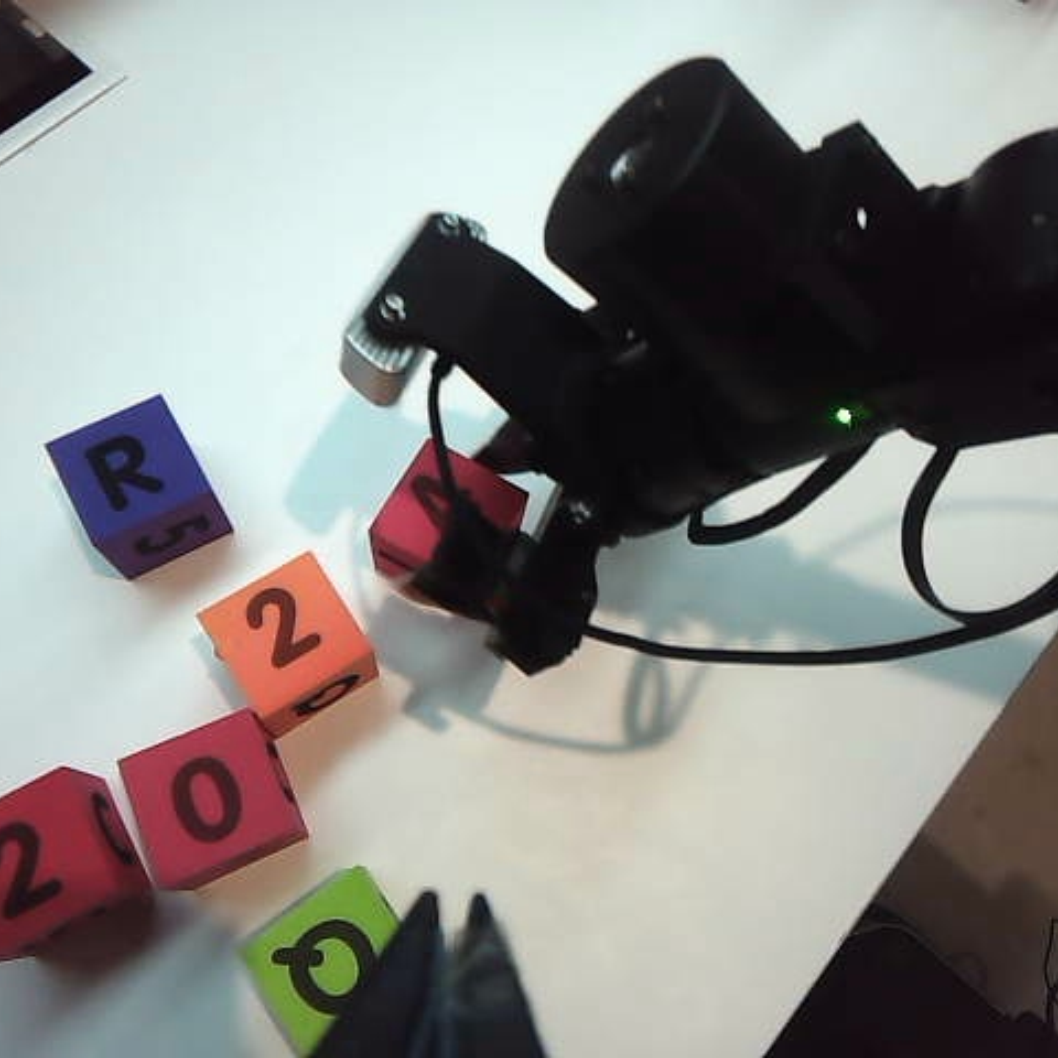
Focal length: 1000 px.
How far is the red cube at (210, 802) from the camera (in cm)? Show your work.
Actual size ≈ 5.2 cm
Opposite edges: (184, 735), (236, 866)
Size in the image = √((236 - 184)² + (866 - 735)²) = 141 px
Distance from the camera = focal length × actual size / size in the image = 1000 × 5.2 / 141 = 36.9 cm
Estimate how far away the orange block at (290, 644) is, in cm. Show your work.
Actual size ≈ 6.2 cm
Opposite edges: (252, 582), (328, 707)
Size in the image = √((328 - 252)² + (707 - 582)²) = 146 px
Distance from the camera = focal length × actual size / size in the image = 1000 × 6.2 / 146 = 42.5 cm
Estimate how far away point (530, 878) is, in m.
0.42
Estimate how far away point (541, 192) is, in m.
0.54
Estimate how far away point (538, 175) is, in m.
0.55
